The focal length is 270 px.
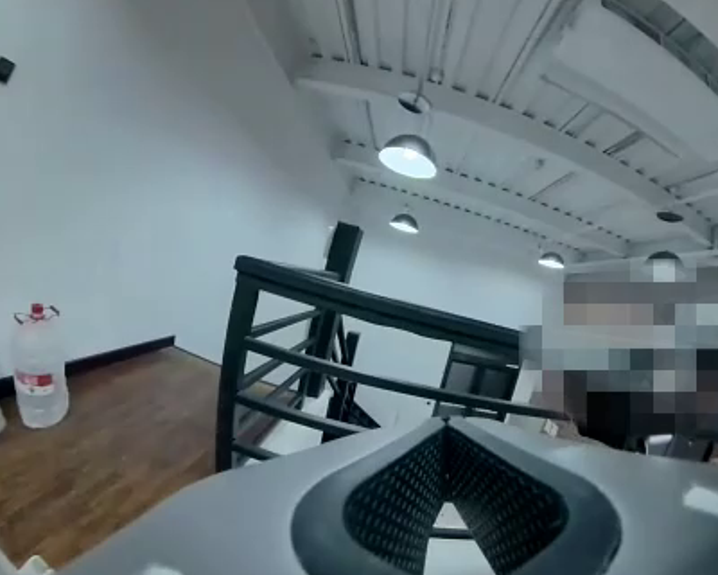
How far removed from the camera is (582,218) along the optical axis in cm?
373.2

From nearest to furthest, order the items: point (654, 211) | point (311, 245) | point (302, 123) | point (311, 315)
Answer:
1. point (311, 315)
2. point (654, 211)
3. point (302, 123)
4. point (311, 245)

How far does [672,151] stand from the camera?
3.645 ft

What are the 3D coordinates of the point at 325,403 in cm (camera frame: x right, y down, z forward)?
(-28.1, 88.2, 205.1)

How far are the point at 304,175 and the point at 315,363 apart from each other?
350.9cm

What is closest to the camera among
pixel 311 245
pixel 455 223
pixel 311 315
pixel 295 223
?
pixel 311 315

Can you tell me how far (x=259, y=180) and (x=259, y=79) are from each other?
100.5 cm

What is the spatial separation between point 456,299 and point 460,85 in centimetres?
456.5

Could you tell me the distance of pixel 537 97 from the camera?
1.838 meters

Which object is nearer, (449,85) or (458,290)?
(449,85)

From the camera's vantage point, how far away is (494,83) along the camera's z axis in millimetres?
1938

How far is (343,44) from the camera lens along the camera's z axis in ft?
7.107

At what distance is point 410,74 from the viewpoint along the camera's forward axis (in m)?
2.302

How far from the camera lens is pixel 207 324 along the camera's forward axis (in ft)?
9.029

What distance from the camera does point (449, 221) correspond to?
5.901 m

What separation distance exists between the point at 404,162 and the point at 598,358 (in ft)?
7.934

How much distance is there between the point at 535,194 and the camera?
3723mm

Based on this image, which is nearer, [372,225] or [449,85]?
[449,85]

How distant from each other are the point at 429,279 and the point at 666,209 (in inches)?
184.03

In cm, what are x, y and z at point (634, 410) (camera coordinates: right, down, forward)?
(17.1, 8.4, 10.7)

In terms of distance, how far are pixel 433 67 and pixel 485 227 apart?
174.09 inches

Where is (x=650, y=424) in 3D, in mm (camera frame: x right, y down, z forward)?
(176, 91, 96)

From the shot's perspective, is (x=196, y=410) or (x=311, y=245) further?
(x=311, y=245)
